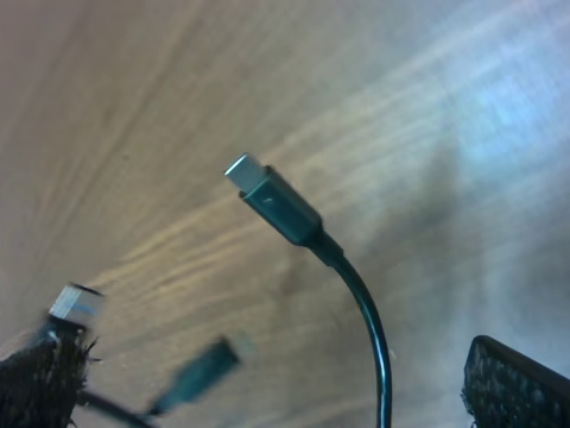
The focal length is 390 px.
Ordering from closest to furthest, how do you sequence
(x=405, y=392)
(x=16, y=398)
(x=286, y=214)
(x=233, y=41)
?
(x=16, y=398) < (x=286, y=214) < (x=405, y=392) < (x=233, y=41)

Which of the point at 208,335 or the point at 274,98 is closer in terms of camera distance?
the point at 274,98

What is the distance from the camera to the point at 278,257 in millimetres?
257

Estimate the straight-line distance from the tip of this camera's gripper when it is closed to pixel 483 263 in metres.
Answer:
0.136

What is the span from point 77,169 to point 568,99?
15.50 inches

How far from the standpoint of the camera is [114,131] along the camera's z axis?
338 mm

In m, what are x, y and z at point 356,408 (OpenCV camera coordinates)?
(0.045, 0.122, 0.241)

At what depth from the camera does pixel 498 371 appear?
3.24 inches

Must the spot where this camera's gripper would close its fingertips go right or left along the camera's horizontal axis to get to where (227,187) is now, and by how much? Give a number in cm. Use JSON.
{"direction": "left", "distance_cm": 4.0}

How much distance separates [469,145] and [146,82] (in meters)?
0.244

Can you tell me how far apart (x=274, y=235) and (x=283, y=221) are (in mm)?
117

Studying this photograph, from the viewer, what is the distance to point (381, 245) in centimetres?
21.6

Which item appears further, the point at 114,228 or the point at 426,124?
the point at 114,228

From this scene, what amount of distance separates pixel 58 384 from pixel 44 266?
0.446 meters

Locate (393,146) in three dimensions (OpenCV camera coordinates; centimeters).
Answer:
(5.7, -3.5, 20.4)

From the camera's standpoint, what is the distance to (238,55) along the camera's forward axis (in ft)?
0.825

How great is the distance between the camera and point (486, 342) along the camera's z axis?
3.48 inches

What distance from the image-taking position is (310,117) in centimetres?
22.9

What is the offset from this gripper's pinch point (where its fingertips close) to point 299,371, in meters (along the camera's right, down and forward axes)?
(0.011, 0.072, 0.166)

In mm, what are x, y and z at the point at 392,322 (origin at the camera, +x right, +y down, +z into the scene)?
(61, 62, 219)

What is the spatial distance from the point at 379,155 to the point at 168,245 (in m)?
0.194

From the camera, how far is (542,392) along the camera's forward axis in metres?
0.069

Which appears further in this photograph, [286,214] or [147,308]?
[147,308]

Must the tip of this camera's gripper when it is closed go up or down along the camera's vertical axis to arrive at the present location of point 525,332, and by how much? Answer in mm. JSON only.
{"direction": "down", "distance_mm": 22}

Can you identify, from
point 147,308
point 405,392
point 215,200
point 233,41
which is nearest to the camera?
point 405,392

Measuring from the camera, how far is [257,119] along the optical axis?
0.821 ft

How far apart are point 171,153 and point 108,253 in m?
0.139
